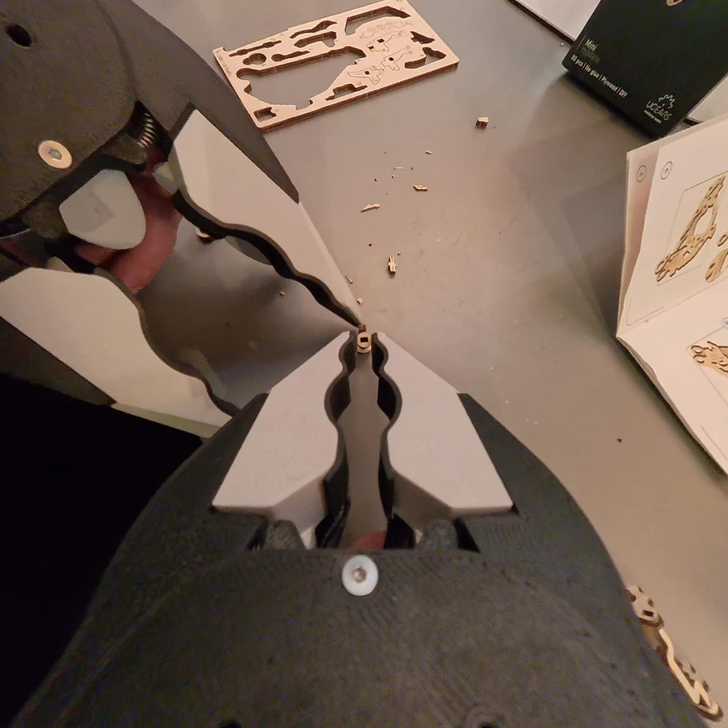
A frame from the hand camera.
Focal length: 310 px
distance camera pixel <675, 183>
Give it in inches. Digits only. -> 5.2
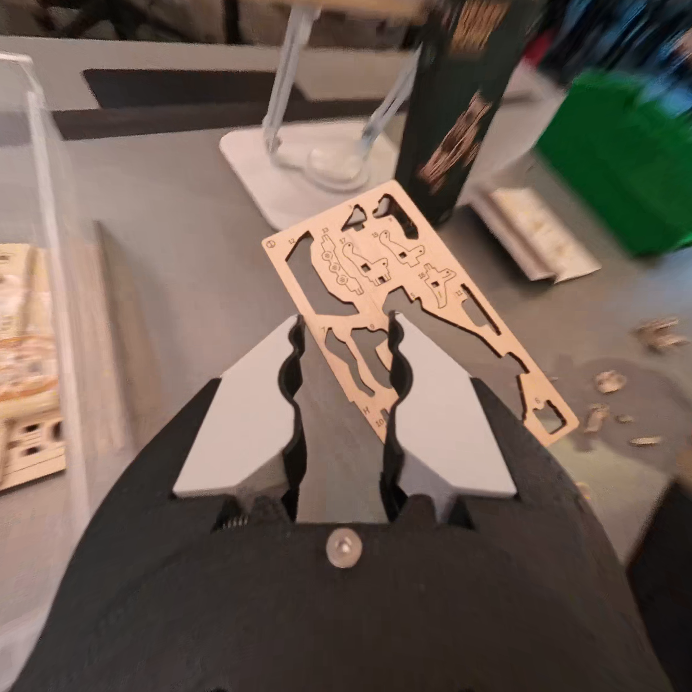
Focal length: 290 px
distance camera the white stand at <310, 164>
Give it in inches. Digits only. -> 13.2
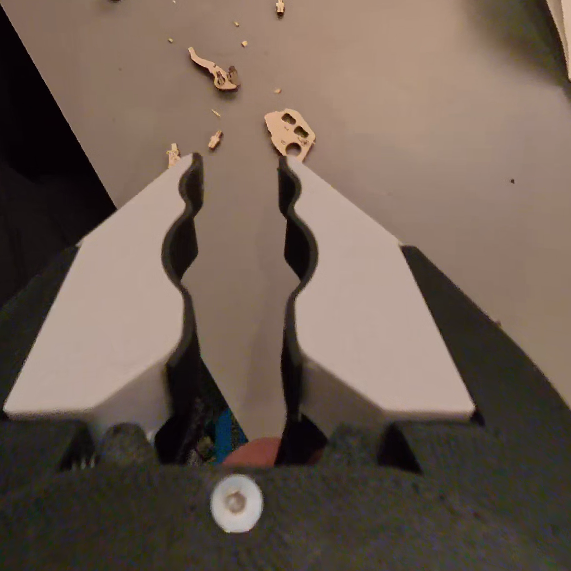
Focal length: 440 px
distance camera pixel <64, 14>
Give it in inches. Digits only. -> 9.3
